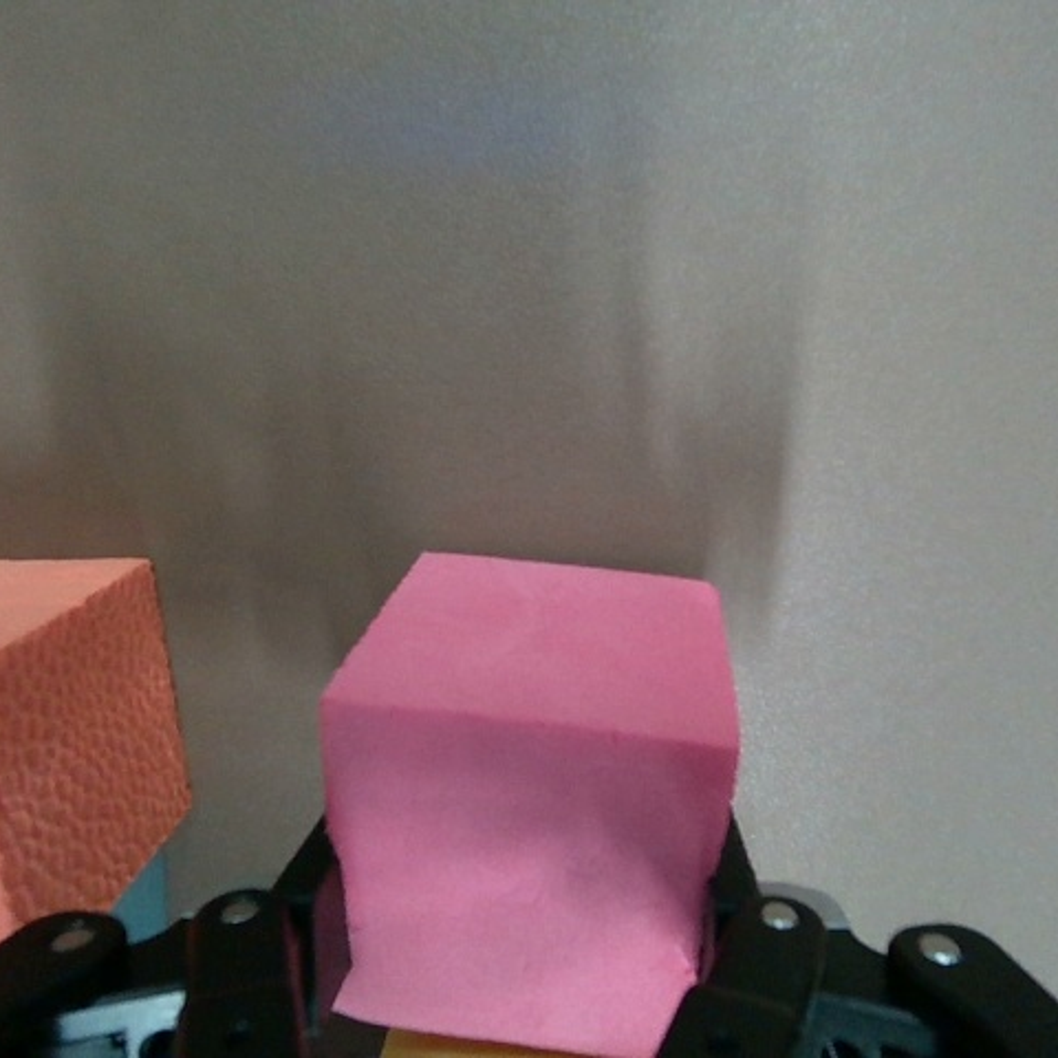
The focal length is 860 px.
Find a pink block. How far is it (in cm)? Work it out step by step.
Pixel: (527, 721)
Endpoints: (327, 783), (726, 825)
Size in the image = sqrt((726 - 327)^2 + (825 - 783)^2) = 401 px
Actual size ≈ 5.6 cm
Distance = focal length * actual size / size in the image = 860 * 5.6 / 401 = 12.0 cm
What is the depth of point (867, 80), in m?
0.150
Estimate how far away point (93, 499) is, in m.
0.173
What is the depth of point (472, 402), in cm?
16.6
